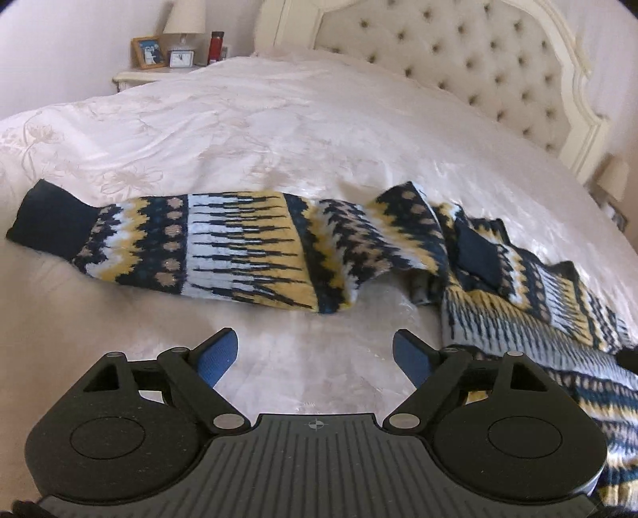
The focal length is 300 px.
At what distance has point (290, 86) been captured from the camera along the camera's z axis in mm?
622

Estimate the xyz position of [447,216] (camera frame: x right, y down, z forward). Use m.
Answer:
(0.140, -0.056, 0.302)

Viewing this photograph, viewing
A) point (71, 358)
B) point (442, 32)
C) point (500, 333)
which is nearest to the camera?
point (71, 358)

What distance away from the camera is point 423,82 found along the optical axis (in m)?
1.014

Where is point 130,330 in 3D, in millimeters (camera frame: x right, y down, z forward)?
(-105, 35, 140)

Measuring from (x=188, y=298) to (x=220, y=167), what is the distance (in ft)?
0.546

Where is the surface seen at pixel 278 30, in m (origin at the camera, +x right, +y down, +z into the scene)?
(-0.175, -1.019, 0.966)

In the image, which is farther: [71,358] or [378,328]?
[378,328]

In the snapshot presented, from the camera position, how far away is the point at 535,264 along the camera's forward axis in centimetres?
31.9

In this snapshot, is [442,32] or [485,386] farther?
[442,32]

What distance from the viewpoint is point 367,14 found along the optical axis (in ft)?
2.850

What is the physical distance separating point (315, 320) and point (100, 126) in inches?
13.52

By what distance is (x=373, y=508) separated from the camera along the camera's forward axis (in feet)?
0.122

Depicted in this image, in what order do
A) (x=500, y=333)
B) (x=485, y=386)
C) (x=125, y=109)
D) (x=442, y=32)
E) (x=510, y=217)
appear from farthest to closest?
1. (x=442, y=32)
2. (x=510, y=217)
3. (x=125, y=109)
4. (x=500, y=333)
5. (x=485, y=386)

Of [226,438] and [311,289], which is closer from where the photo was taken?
[226,438]

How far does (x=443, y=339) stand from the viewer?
203 millimetres

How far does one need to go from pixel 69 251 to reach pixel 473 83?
139.4 cm

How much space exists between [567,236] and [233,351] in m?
0.685

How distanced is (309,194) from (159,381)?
0.234 m

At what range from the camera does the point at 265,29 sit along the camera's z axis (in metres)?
0.966

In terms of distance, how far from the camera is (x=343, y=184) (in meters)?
0.316

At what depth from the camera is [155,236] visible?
18.6cm

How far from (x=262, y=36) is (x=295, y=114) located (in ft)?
3.058
